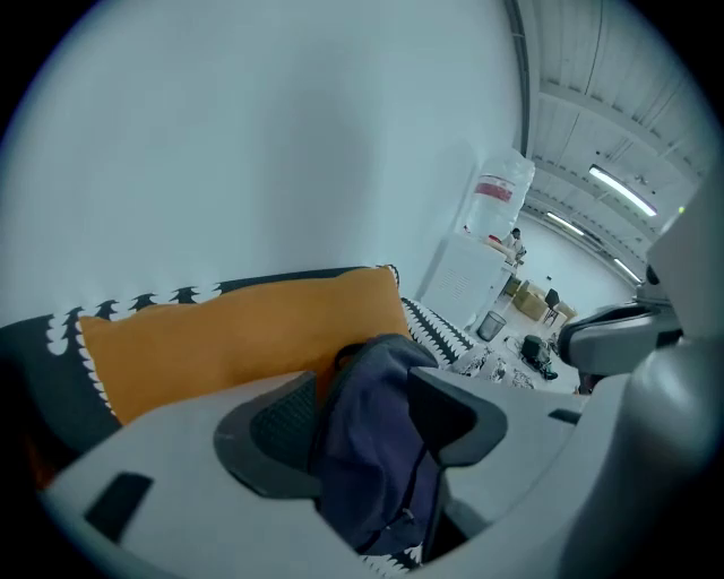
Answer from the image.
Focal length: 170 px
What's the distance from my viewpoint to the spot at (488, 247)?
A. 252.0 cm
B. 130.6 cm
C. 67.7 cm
C
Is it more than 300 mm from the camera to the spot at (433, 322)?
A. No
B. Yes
B
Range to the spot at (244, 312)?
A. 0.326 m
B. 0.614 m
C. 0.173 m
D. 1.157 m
C
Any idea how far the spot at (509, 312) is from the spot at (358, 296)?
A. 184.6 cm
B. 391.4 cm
B
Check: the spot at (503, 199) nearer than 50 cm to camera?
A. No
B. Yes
A
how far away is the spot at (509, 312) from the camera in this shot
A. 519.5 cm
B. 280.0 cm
B
